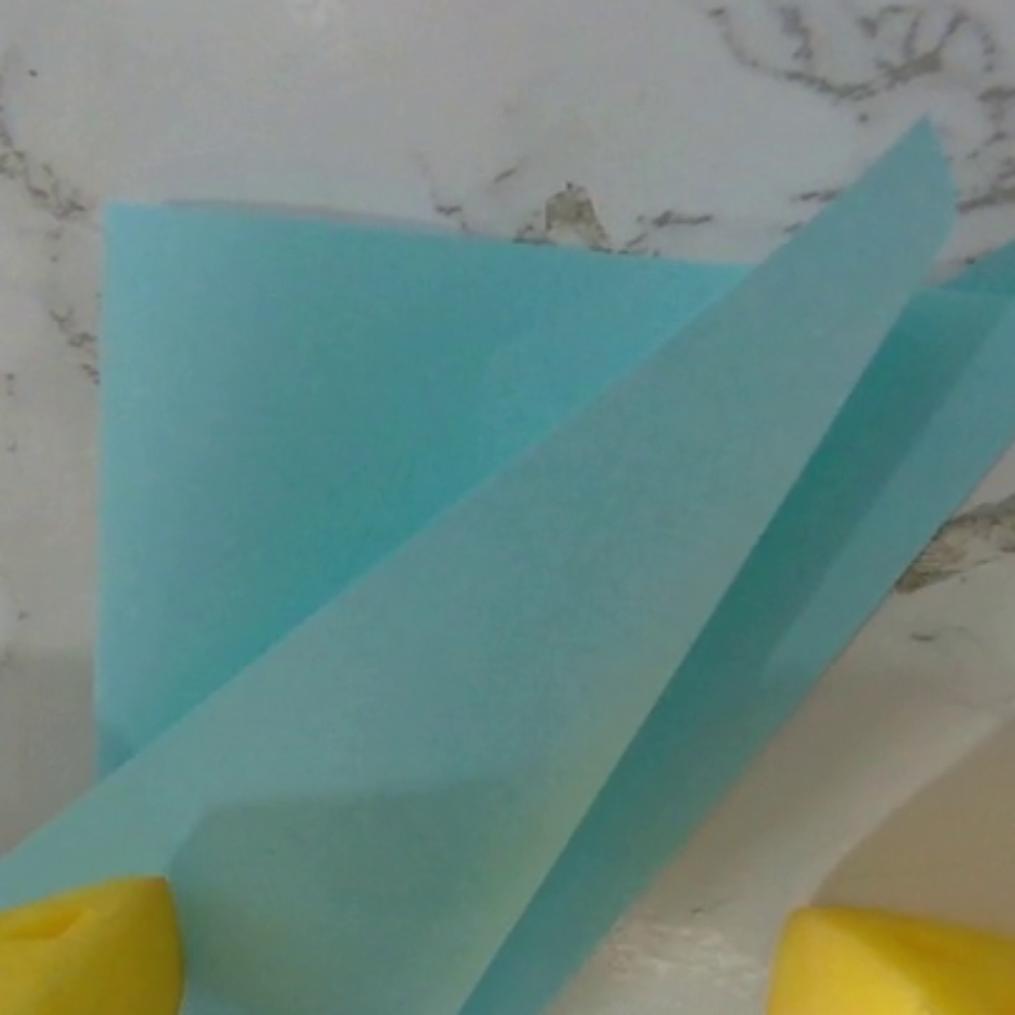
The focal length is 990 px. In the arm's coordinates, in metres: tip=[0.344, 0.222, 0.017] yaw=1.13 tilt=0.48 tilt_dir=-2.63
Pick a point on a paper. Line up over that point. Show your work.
Paper: pixel (491, 533)
Where the gripper would land: (493, 935)
Offset right in the image ≈ 0.000 m
Offset up in the image ≈ 0.038 m
Image right, in the arm's axes = (cos(yaw), sin(yaw)) = (cos(1.13), sin(1.13)) = (0.427, 0.904)
Image up, in the arm's axes = (-sin(yaw), cos(yaw)) = (-0.904, 0.427)
Move = offset right × image right + offset up × image up = 0.000 × (0.427, 0.904) + 0.038 × (-0.904, 0.427) = (-0.034, 0.016) m
Target = tip + move = (0.344, 0.222) + (-0.034, 0.016) = (0.310, 0.238) m
Distance to move = √((-0.034)² + 0.016²) = 0.038 m
Lined up to begin with (within 0.02 m)? 0.038 ≥ 0.02, so no
